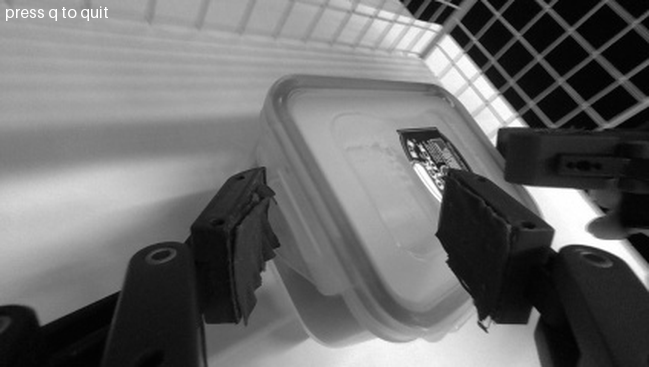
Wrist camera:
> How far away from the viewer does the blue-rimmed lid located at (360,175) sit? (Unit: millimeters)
100
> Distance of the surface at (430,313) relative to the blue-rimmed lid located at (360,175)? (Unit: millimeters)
42
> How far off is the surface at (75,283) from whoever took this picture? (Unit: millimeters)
96
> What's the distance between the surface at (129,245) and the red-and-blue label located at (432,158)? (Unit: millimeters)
113
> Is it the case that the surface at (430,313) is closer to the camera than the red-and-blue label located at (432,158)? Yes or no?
Yes.
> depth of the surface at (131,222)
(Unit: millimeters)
112
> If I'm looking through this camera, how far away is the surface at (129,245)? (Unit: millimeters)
108
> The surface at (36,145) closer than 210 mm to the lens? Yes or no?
Yes.
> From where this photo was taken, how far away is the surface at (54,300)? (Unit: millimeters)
91
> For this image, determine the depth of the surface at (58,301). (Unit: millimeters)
92
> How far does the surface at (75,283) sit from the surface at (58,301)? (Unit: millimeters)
6
